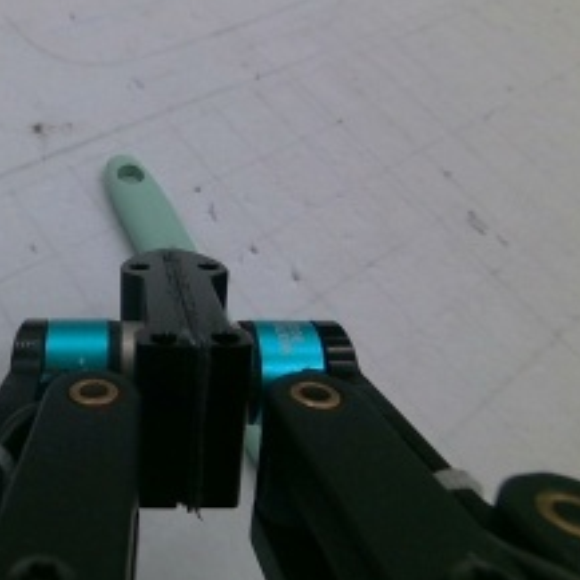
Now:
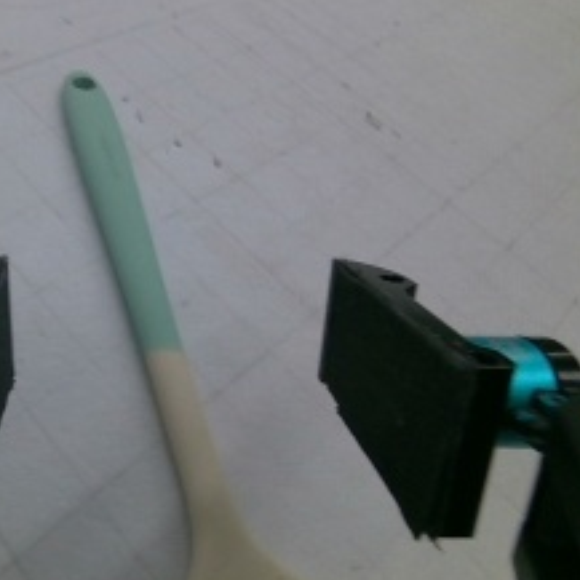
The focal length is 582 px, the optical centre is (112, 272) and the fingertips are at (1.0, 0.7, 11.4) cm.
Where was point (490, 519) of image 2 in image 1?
out of view
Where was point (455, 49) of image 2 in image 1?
[576, 124]
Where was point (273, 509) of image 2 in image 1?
out of view
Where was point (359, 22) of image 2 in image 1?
[466, 88]
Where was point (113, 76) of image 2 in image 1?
[185, 157]
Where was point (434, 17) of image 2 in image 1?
[553, 81]
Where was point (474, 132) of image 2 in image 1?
out of view
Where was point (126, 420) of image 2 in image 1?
out of view
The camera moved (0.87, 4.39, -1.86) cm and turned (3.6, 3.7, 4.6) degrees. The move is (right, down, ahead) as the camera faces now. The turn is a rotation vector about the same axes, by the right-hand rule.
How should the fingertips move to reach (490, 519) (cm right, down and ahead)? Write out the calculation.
Same point in image 1: out of view, so can't triangulate
Depth ~ 13.5 cm
Right of the camera = (x - centre x) * depth / focal length = (490 - 112) * 13.5 / 582 = 8.8 cm
Down from the camera = (y - centre y) * depth / focal length = (519 - 272) * 13.5 / 582 = 5.7 cm
From the fingertips = (right, down, depth) - fingertips = (8.8, 5.7, 13.5) - (1.0, 0.7, 11.4) = (7.8, 5.0, 2.1) cm
Between the fingers? no
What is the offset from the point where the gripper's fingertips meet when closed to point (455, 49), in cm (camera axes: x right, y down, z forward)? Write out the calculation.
Same point in image 1: (576, 124)
Lens distortion: small
With the camera's turn undone = (576, 124) rotated by (-3.6, -3.7, -4.6) degrees = (500, 135)
Shift in y = 135 - 49 = 86 px
Pixels from centre = 135 - 272 = -137 px
Depth = (focal length * move down - pixels from centre * move ahead) / shift = (582 * 4.39 - (-137) * (-1.86)) / 86 = (2554.98 - 254.82) / 86 = 2300.16 / 86 = 26.7 cm
Right of the camera ~ 15.9 cm
Down from the camera ~ -10.3 cm
From the fingertips = (right, down, depth) - fingertips = (15.9, -10.3, 26.7) - (1.0, 0.7, 11.4) = (14.9, -11.0, 15.3) cm
Between the fingers? no
